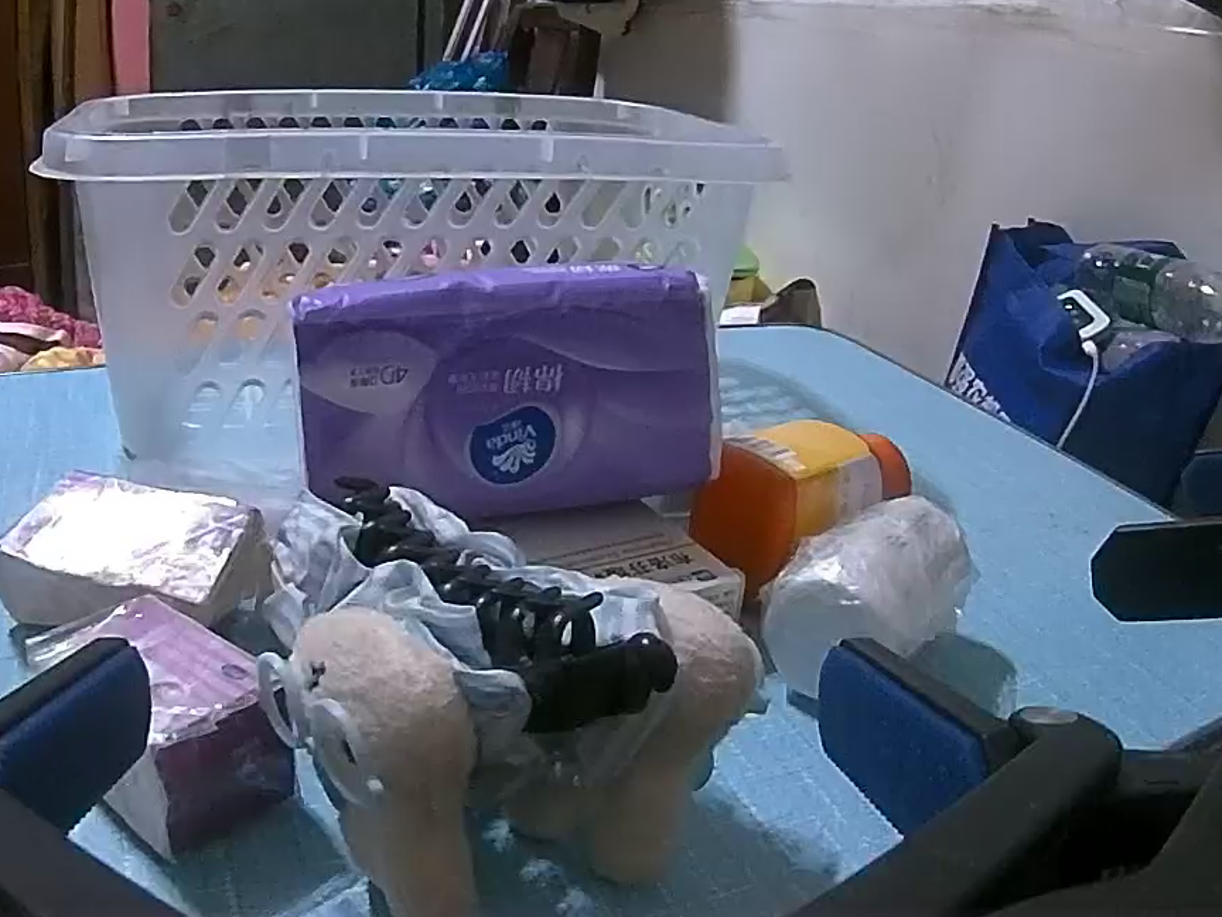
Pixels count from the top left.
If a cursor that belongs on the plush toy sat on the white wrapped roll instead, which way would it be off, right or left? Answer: right
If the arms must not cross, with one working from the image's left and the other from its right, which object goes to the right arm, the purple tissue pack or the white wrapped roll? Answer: the white wrapped roll
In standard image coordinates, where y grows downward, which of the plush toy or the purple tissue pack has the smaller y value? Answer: the purple tissue pack
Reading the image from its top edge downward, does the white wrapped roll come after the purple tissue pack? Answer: yes
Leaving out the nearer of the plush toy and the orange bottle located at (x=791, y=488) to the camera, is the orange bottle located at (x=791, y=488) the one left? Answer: yes
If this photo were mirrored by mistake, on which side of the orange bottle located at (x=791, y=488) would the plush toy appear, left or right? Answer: right
